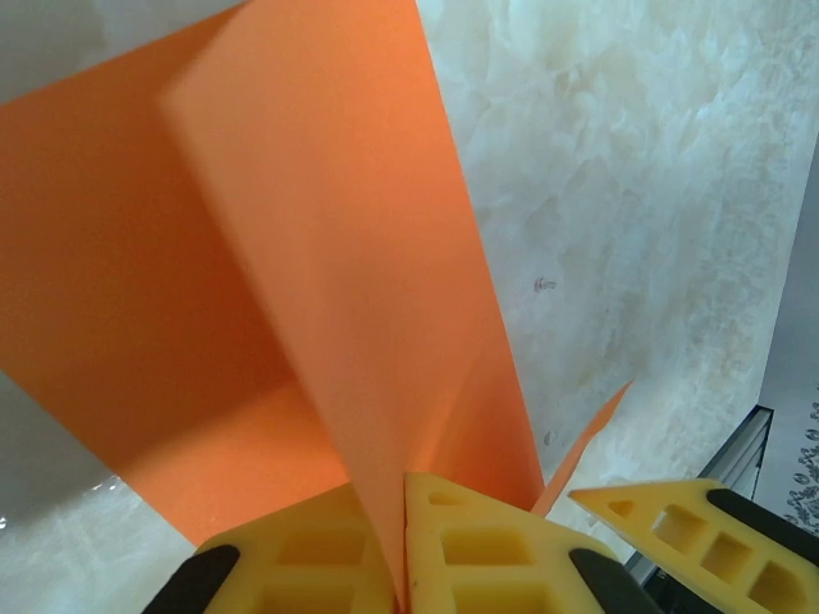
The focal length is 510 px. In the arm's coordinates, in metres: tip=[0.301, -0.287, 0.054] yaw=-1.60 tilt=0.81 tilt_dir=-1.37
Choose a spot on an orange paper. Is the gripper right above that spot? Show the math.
Orange paper: at (321, 294)
Spot straight below the gripper: (297, 427)
Gap right in the picture ~ 0.009 m
Gap up in the picture ~ 0.029 m
Picture right, in the arm's axes = (cos(yaw), sin(yaw)) = (cos(-1.60), sin(-1.60)) = (-0.029, -1.000)
Picture up, in the arm's axes = (-sin(yaw), cos(yaw)) = (1.000, -0.029)
Move = gap right * picture right + gap up * picture up = 0.009 * (-0.029, -1.000) + 0.029 * (1.000, -0.029) = (0.029, -0.010) m
Target = tip + move = (0.301, -0.287) + (0.029, -0.010) = (0.330, -0.297) m
Length of the move = sqrt(0.029**2 + (-0.010)**2) = 0.031 m
Lined up (within 0.02 m)? 0.031 >= 0.02, so no
